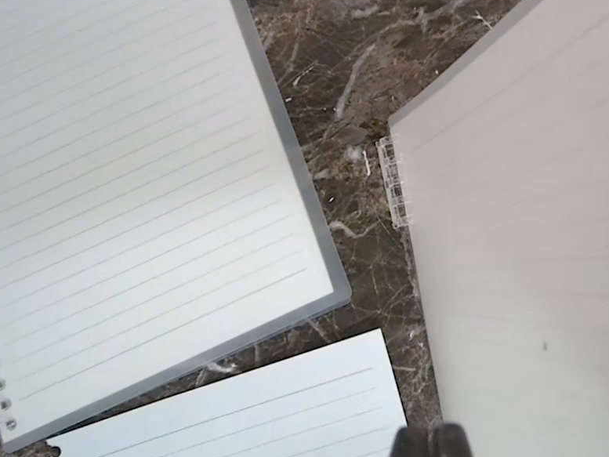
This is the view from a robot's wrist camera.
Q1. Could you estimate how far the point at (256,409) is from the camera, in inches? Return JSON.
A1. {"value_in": 11.1}

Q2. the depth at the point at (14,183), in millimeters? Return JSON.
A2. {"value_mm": 320}

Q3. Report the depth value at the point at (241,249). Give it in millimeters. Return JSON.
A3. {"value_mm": 283}

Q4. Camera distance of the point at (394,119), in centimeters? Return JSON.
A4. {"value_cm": 26.3}

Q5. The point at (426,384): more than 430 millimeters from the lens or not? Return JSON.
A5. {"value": false}

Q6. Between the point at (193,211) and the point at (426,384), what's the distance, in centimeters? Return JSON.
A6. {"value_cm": 14.3}

